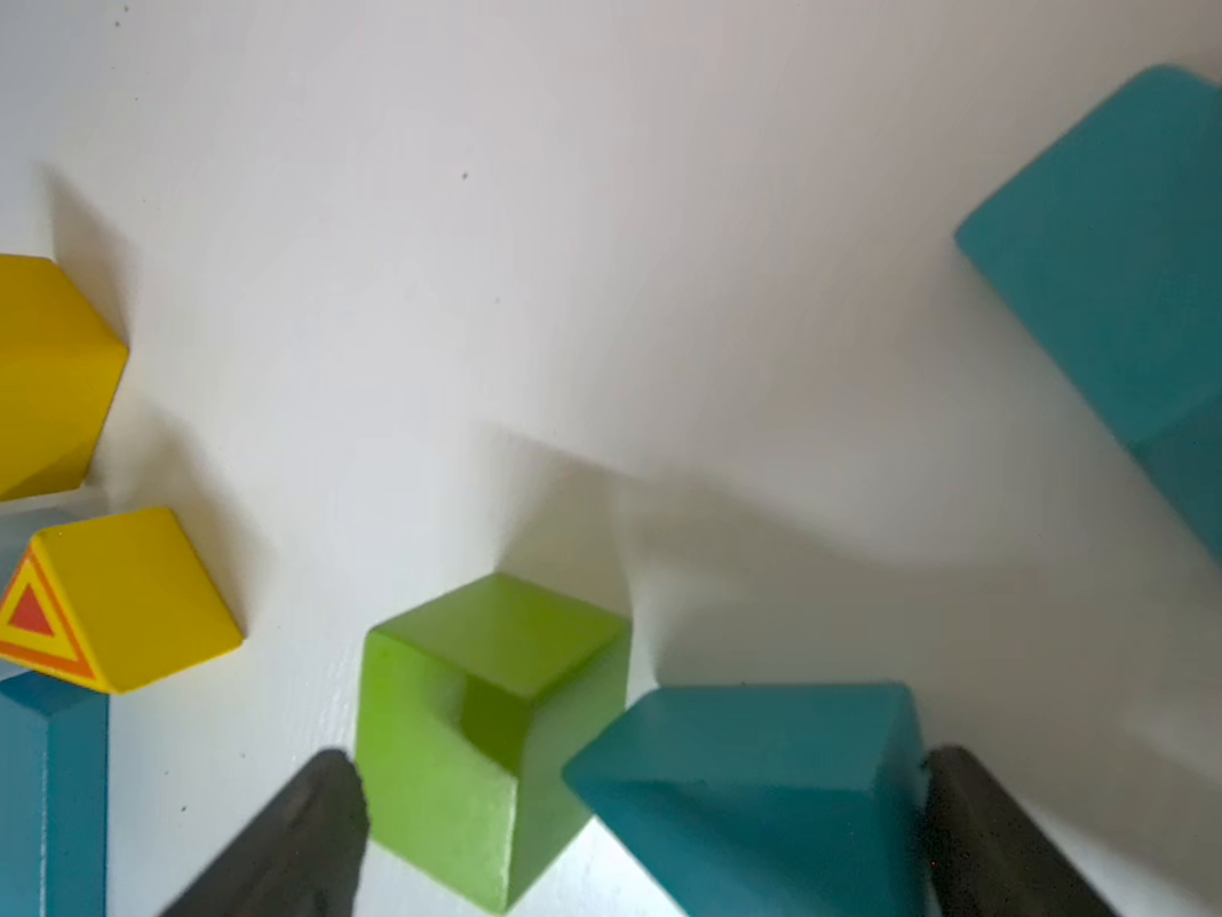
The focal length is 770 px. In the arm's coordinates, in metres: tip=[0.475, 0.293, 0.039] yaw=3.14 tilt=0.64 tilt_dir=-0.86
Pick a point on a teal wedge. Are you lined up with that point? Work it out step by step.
Teal wedge: pixel (761, 830)
Spot straight below the gripper: (630, 801)
Offset right in the image ≈ 0.017 m
Offset up in the image ≈ 0.002 m
Image right, in the arm's axes = (cos(yaw), sin(yaw)) = (cos(3.14), sin(3.14)) = (-1.000, 0.002)
Image up, in the arm's axes = (-sin(yaw), cos(yaw)) = (-0.002, -1.000)
Move = offset right * image right + offset up * image up = 0.017 * (-1.000, 0.002) + 0.002 * (-0.002, -1.000) = (-0.017, -0.002) m
New position = tip + move = (0.475, 0.293) + (-0.017, -0.002) = (0.458, 0.291) m
Length of the move = sqrt((-0.017)^2 + (-0.002)^2) = 0.017 m
Lined up (within 0.02 m)? 0.017 < 0.02, so yes
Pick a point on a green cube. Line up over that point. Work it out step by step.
Green cube: pixel (481, 735)
Spot straight below the gripper: (630, 801)
Offset right in the image ≈ -0.021 m
Offset up in the image ≈ 0.004 m
Image right, in the arm's axes = (cos(yaw), sin(yaw)) = (cos(3.14), sin(3.14)) = (-1.000, 0.002)
Image up, in the arm's axes = (-sin(yaw), cos(yaw)) = (-0.002, -1.000)
Move = offset right * image right + offset up * image up = -0.021 * (-1.000, 0.002) + 0.004 * (-0.002, -1.000) = (0.021, -0.004) m
New position = tip + move = (0.475, 0.293) + (0.021, -0.004) = (0.496, 0.289) m
Length of the move = sqrt(0.021^2 + (-0.004)^2) = 0.021 m
Already lined up (within 0.02 m)? 0.021 >= 0.02, so no
